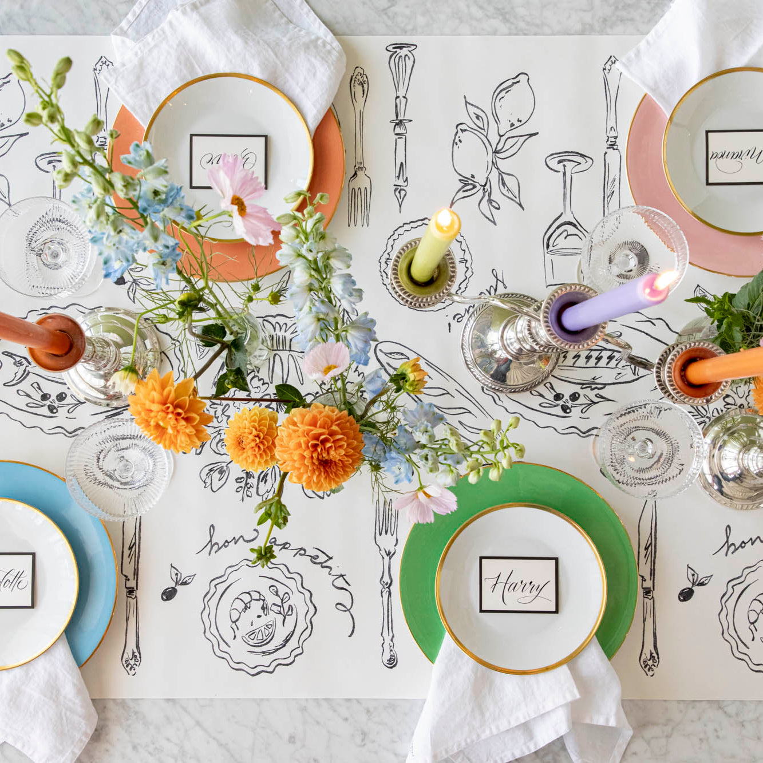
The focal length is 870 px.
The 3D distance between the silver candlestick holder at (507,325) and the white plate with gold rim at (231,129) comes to 39 cm.
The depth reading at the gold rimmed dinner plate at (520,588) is 100 cm.
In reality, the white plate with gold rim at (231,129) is 19 cm wide.
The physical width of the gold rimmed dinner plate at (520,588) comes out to 19 cm.
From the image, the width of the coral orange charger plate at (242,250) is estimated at 26 cm.
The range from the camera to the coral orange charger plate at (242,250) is 100 cm.
